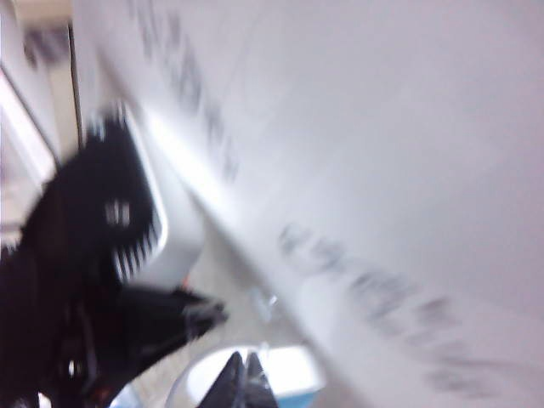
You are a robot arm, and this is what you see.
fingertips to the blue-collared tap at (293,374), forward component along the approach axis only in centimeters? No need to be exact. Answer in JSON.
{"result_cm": 2}
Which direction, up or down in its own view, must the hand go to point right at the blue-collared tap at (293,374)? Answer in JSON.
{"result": "down"}
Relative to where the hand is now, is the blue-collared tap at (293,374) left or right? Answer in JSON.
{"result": "right"}
